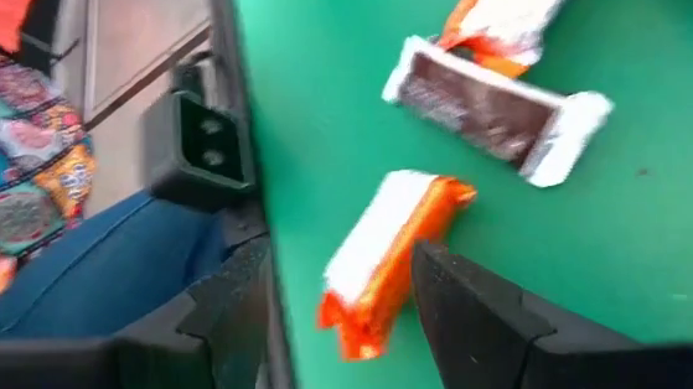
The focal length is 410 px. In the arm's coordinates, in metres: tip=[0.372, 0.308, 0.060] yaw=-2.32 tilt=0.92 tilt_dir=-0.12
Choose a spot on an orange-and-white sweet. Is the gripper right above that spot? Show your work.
Orange-and-white sweet: pixel (391, 258)
Where the gripper would land: (388, 269)
Offset right in the picture ≈ 0.001 m
Offset up in the picture ≈ 0.004 m
Picture right, in the arm's axes = (cos(yaw), sin(yaw)) = (cos(-2.32), sin(-2.32)) = (-0.681, -0.732)
Picture up, in the arm's axes = (-sin(yaw), cos(yaw)) = (0.732, -0.681)
Move = offset right × picture right + offset up × picture up = 0.001 × (-0.681, -0.732) + 0.004 × (0.732, -0.681) = (0.002, -0.003) m
Goal = tip + move = (0.372, 0.308) + (0.002, -0.003) = (0.374, 0.305) m
Length of the move = √(0.002² + (-0.003)²) = 0.004 m
Lined up (within 0.02 m)? 0.004 < 0.02, so yes
